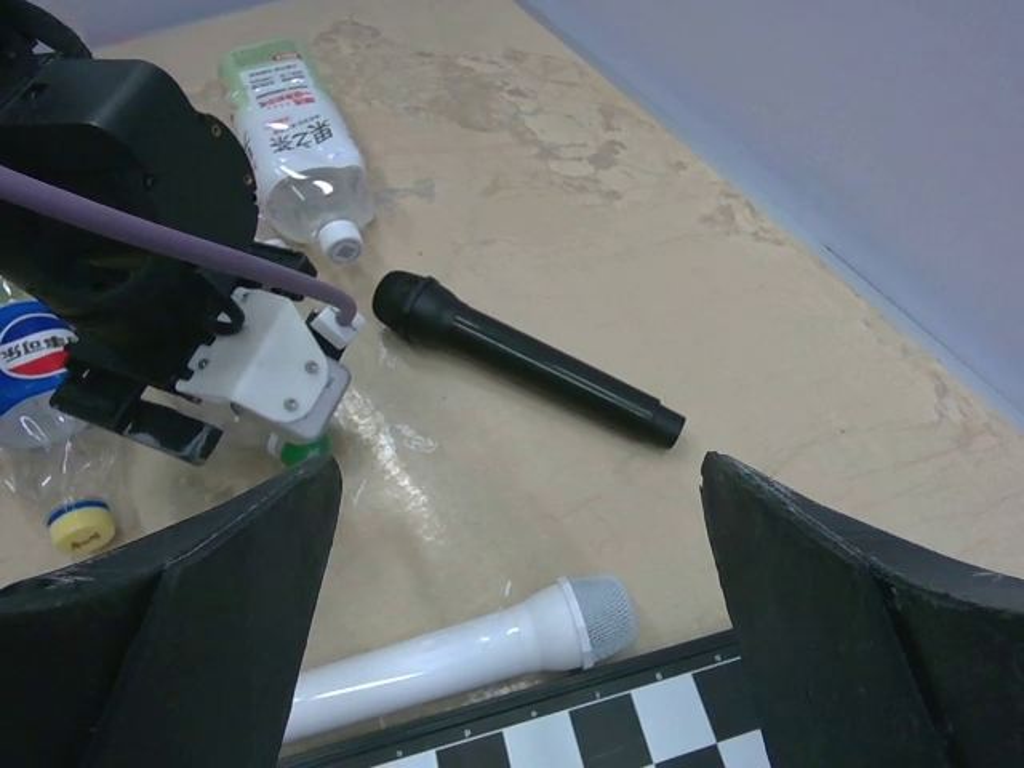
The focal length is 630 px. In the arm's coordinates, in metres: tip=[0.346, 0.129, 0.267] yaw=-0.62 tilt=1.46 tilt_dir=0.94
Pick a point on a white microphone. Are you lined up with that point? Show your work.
White microphone: pixel (578, 623)
Where the gripper would land, going straight down: (497, 653)
Offset right in the image ≈ 0.042 m
Offset up in the image ≈ 0.014 m
Image right, in the arm's axes = (cos(yaw), sin(yaw)) = (cos(-0.62), sin(-0.62)) = (0.814, -0.581)
Image up, in the arm's axes = (-sin(yaw), cos(yaw)) = (0.581, 0.814)
Move = offset right * image right + offset up * image up = 0.042 * (0.814, -0.581) + 0.014 * (0.581, 0.814) = (0.042, -0.013) m
New position = tip + move = (0.346, 0.129) + (0.042, -0.013) = (0.388, 0.116) m
Length of the move = sqrt(0.042^2 + (-0.013)^2) = 0.044 m
Lined up (within 0.02 m)? 0.044 >= 0.02, so no
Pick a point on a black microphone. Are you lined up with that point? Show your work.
Black microphone: pixel (413, 304)
Where the gripper would land, going straight down: (497, 653)
Offset right in the image ≈ -0.063 m
Offset up in the image ≈ 0.223 m
Image right, in the arm's axes = (cos(yaw), sin(yaw)) = (cos(-0.62), sin(-0.62)) = (0.814, -0.581)
Image up, in the arm's axes = (-sin(yaw), cos(yaw)) = (0.581, 0.814)
Move = offset right * image right + offset up * image up = -0.063 * (0.814, -0.581) + 0.223 * (0.581, 0.814) = (0.078, 0.218) m
New position = tip + move = (0.346, 0.129) + (0.078, 0.218) = (0.424, 0.347) m
Length of the move = sqrt(0.078^2 + 0.218^2) = 0.232 m
Lined up (within 0.02 m)? 0.232 >= 0.02, so no
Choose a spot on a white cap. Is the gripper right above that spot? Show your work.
White cap: pixel (340, 239)
Where the gripper would land, going straight down: (497, 653)
Offset right in the image ≈ -0.121 m
Offset up in the image ≈ 0.274 m
Image right, in the arm's axes = (cos(yaw), sin(yaw)) = (cos(-0.62), sin(-0.62)) = (0.814, -0.581)
Image up, in the arm's axes = (-sin(yaw), cos(yaw)) = (0.581, 0.814)
Move = offset right * image right + offset up * image up = -0.121 * (0.814, -0.581) + 0.274 * (0.581, 0.814) = (0.061, 0.293) m
New position = tip + move = (0.346, 0.129) + (0.061, 0.293) = (0.407, 0.422) m
Length of the move = sqrt(0.061^2 + 0.293^2) = 0.299 m
Lined up (within 0.02 m)? 0.299 >= 0.02, so no
